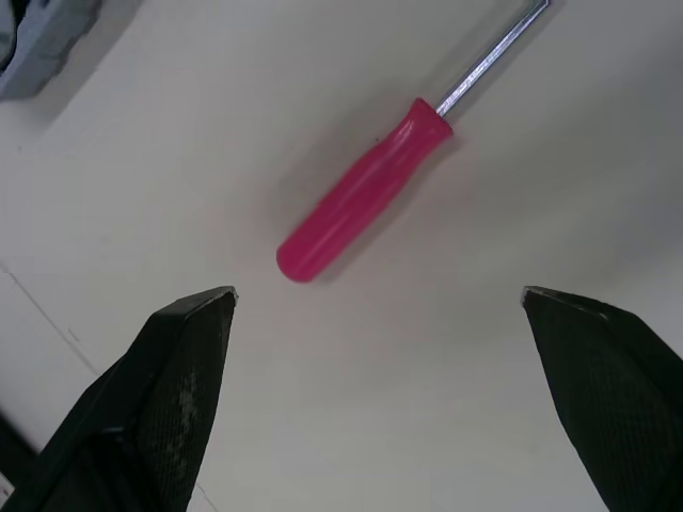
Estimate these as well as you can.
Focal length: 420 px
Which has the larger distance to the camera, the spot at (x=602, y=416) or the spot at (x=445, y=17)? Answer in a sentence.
Between the spot at (x=602, y=416) and the spot at (x=445, y=17), the more distant from the lens is the spot at (x=445, y=17).
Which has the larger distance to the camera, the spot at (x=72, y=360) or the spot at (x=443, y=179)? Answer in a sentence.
Between the spot at (x=72, y=360) and the spot at (x=443, y=179), the more distant from the lens is the spot at (x=72, y=360).
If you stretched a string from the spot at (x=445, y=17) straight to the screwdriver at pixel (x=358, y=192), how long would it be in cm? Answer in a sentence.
Going straight from the spot at (x=445, y=17) to the screwdriver at pixel (x=358, y=192) covers 6.8 cm.
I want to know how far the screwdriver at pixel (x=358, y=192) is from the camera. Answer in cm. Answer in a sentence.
The camera sees the screwdriver at pixel (x=358, y=192) at a depth of 16.1 cm.
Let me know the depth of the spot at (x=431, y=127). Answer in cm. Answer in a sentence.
The camera sees the spot at (x=431, y=127) at a depth of 14.8 cm.
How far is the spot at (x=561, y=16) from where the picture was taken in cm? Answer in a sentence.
Measured from the camera, the spot at (x=561, y=16) is 13.3 cm away.
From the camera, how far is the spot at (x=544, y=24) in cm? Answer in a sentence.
The camera depth at the spot at (x=544, y=24) is 13.5 cm.
